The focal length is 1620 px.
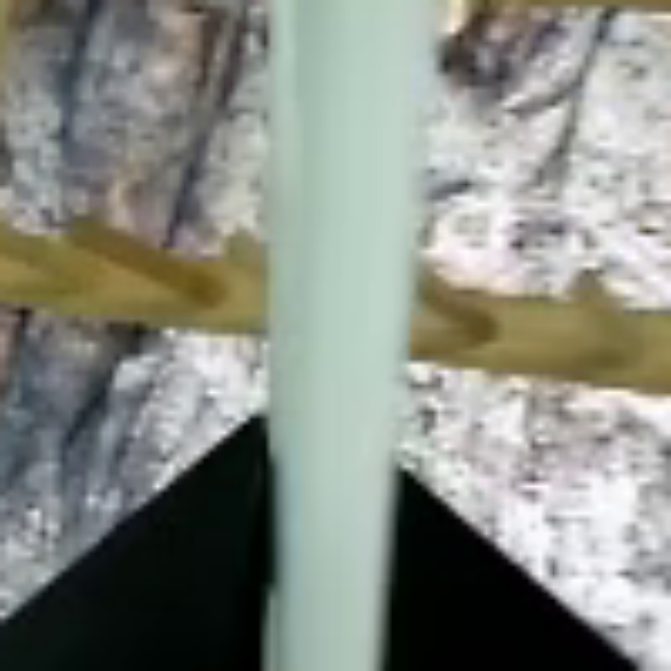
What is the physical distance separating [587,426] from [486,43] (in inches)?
4.53

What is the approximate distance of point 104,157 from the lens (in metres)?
0.504

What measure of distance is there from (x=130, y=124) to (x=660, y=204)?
0.168 metres

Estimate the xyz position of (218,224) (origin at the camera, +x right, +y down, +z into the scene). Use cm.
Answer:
(-3.5, -3.3, 48.3)

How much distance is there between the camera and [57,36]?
520 millimetres

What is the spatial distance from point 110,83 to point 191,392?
106 millimetres

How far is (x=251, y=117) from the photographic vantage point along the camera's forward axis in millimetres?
487

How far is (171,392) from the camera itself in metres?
0.479

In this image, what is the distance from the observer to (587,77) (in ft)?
1.482

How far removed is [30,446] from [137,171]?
0.299ft

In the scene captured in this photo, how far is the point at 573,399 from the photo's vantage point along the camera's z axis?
1.425 feet

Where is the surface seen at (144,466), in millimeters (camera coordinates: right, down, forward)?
(-56, 39, 477)

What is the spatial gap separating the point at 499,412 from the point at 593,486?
1.26 inches

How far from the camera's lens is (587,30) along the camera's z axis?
45.5cm

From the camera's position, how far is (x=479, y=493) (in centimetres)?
43.9

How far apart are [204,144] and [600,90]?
4.79 inches

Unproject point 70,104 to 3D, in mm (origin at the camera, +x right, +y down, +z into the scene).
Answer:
(-85, -75, 513)

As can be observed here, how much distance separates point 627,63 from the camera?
1.472 feet
